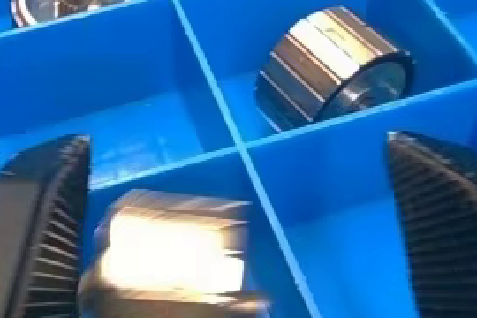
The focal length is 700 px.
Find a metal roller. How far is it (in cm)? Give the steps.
Pixel: (331, 68)
Endpoints: (257, 82), (395, 45)
Span in the image = √((395 - 257)² + (82 - 45)²) = 143 px
True span ≈ 3.4 cm
Depth = focal length × true span / span in the image = 700 × 3.4 / 143 = 16.6 cm
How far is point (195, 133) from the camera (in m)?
0.18
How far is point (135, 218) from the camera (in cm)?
12.6
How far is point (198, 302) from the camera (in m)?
0.12
